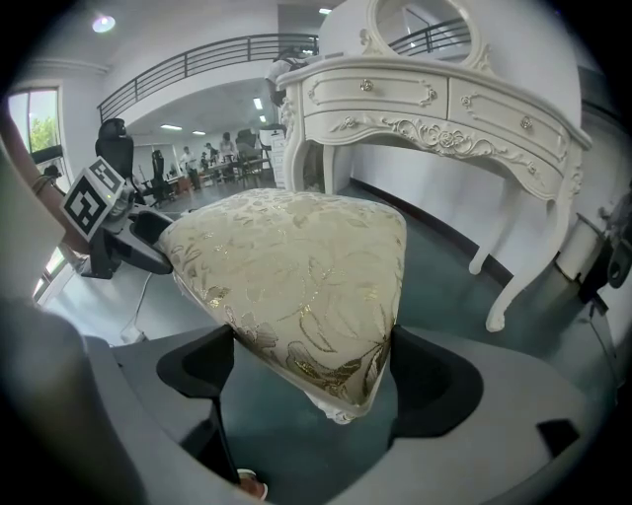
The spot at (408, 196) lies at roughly 123.5 centimeters from the camera.
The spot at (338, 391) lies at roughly 6.0 centimeters from the camera.
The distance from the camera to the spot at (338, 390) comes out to 6.0 centimeters.
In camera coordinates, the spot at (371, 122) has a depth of 30.0 centimeters.
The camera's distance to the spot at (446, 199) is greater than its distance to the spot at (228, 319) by 78.7 centimeters.
